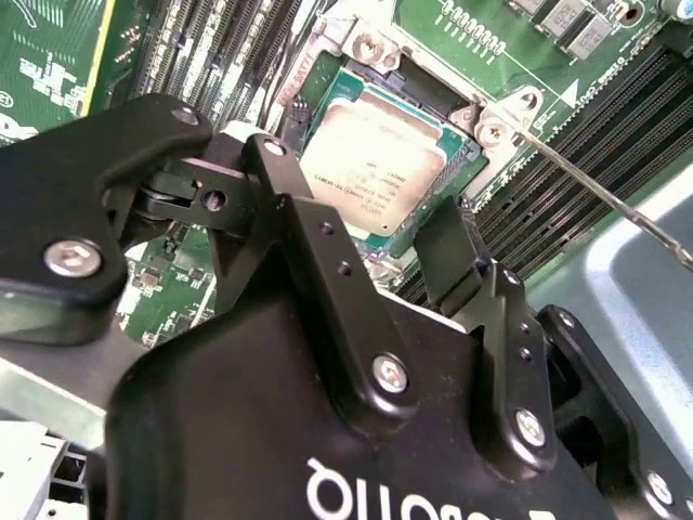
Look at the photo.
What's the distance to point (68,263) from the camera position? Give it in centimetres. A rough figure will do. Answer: Approximately 6cm
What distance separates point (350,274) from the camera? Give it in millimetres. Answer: Approximately 86mm
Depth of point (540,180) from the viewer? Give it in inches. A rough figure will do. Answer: Approximately 6in
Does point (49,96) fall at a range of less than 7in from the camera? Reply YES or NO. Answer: YES
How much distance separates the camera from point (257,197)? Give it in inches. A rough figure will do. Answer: Approximately 4in
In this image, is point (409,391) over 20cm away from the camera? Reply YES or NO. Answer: NO
